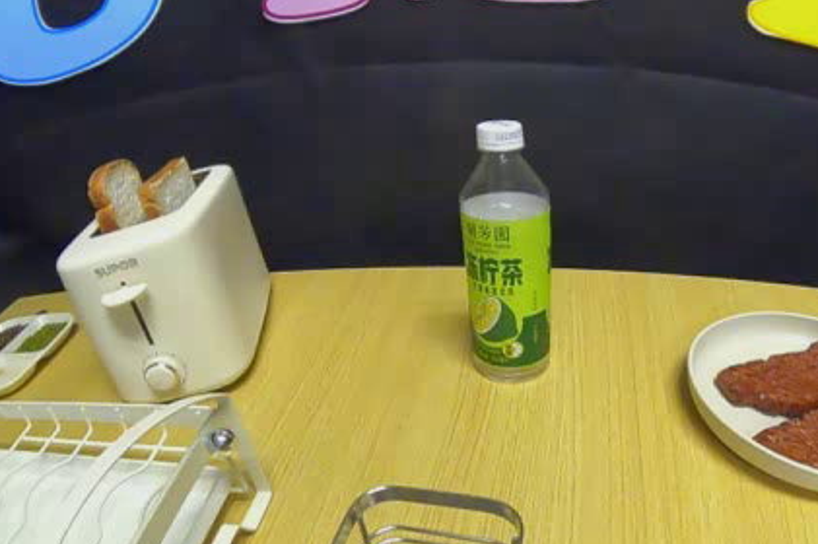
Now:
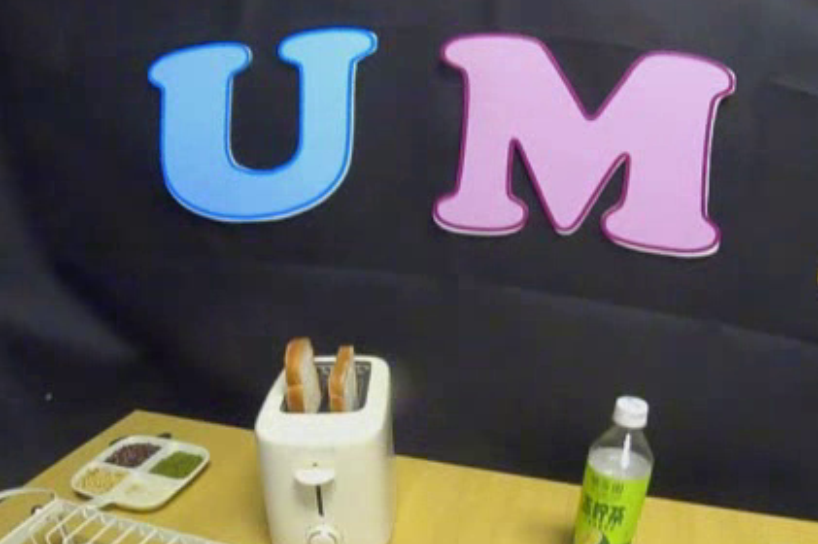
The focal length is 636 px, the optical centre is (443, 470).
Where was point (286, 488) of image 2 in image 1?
[102, 319]
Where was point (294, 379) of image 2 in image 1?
[103, 200]
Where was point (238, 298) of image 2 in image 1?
[82, 154]
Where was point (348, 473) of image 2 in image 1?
[165, 284]
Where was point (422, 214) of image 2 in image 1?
[253, 16]
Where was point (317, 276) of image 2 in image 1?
[157, 106]
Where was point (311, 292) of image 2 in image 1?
[156, 123]
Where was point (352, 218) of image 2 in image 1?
[183, 45]
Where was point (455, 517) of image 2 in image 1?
[338, 327]
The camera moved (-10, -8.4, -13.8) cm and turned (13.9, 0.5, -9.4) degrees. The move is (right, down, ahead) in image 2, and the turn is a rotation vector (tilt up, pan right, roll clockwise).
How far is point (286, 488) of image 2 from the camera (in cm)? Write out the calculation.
In image 1: (102, 319)
Lens distortion: too large to triangulate
Depth ≈ 58.4 cm
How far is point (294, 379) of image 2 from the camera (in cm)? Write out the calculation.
In image 1: (103, 200)
Lens distortion: too large to triangulate
Depth ≈ 62.0 cm
